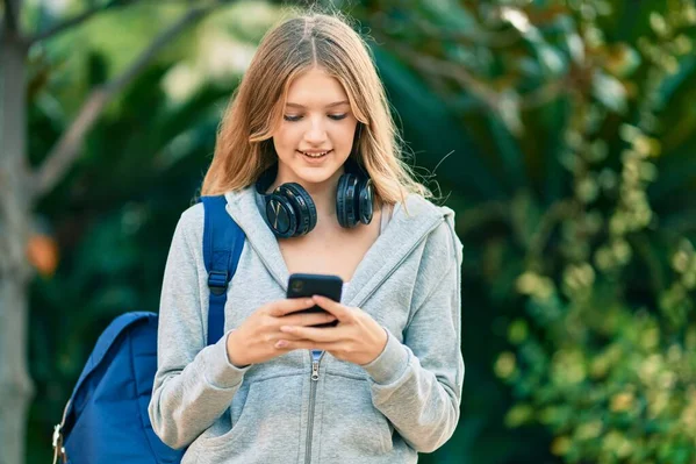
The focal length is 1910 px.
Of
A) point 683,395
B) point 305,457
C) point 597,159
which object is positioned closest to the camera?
point 305,457

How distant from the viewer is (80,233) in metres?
9.80

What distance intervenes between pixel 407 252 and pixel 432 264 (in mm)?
78

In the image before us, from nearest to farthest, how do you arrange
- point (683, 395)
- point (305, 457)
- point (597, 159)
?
1. point (305, 457)
2. point (683, 395)
3. point (597, 159)

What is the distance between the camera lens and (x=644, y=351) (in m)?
6.94

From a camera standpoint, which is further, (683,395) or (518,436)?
(518,436)

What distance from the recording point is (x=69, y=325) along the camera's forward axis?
29.8ft

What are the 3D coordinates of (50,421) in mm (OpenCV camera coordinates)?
(-1388, 884, 8899)

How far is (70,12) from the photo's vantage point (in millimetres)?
12051

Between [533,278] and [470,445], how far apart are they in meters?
1.47

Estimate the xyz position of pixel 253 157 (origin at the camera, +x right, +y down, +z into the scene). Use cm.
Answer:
(-16, -13, 326)

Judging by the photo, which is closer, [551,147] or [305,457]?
[305,457]

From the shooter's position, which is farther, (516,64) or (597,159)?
(597,159)

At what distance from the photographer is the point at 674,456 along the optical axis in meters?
6.41

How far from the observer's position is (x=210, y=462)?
2.95 m

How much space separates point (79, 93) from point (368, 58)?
6.89m

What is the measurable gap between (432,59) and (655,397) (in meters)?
1.55

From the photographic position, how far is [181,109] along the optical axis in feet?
31.0

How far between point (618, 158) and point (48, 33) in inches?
131

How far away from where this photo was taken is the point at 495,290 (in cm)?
828

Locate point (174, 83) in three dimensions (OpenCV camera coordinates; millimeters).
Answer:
(-1622, -1393, 17872)

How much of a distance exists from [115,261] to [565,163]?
2172 millimetres

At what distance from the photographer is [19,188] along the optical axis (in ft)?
20.4
